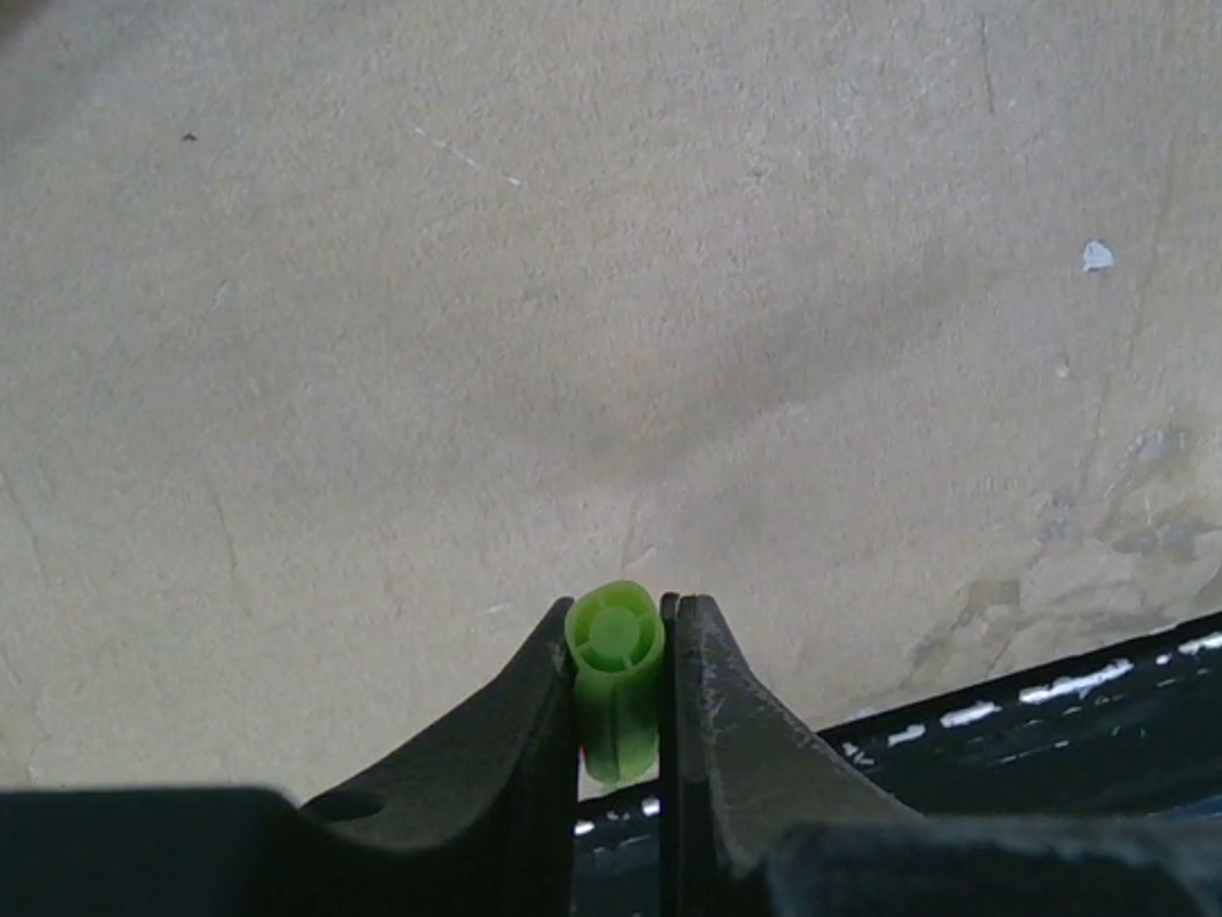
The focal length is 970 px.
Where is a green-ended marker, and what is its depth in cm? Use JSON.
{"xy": [617, 635], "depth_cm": 12.9}
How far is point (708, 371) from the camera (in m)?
0.166
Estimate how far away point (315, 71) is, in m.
0.132
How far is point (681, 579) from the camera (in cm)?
19.1
